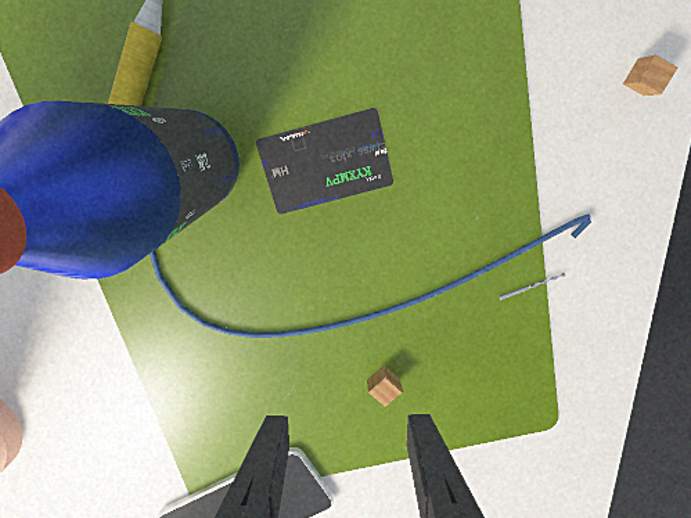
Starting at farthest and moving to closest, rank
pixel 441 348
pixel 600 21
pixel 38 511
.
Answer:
pixel 38 511, pixel 441 348, pixel 600 21

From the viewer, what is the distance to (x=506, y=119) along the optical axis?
0.989 feet

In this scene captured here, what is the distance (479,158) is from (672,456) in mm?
1714

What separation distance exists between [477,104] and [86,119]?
23.7 cm

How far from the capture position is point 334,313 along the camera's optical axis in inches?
13.46

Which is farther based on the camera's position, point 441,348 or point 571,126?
point 441,348

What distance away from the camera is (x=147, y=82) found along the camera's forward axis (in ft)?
0.92

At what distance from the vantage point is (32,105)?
15.6 cm

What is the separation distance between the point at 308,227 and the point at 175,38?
14.9 centimetres

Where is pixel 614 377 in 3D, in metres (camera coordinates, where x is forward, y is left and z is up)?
(0.368, -0.225, -0.099)

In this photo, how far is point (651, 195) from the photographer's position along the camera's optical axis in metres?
0.32

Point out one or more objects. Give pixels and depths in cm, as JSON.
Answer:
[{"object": "marker", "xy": [139, 54], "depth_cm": 26.7}, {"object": "card", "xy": [326, 161], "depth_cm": 30.6}, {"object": "cube", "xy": [384, 385], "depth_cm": 34.0}, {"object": "bottle", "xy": [101, 183], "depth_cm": 14.6}, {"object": "phone", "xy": [295, 506], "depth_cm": 38.8}]

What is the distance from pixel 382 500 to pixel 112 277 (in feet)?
0.99

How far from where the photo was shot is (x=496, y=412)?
0.37m

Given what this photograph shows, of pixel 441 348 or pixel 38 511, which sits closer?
pixel 441 348

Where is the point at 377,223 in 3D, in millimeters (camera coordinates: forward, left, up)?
(321, -23, 26)

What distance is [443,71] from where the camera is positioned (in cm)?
29.1

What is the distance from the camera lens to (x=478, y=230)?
0.33 m
